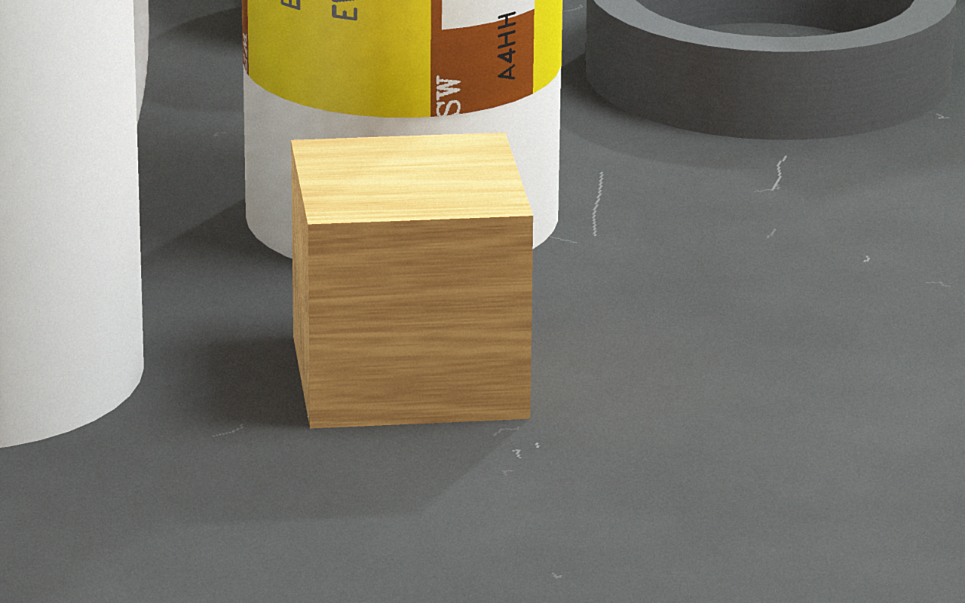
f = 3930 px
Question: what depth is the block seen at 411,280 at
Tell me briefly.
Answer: Looks like 83.7cm.

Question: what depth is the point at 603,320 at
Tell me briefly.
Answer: Looks like 90.1cm.

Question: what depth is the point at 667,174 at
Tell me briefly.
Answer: Looks like 98.2cm.

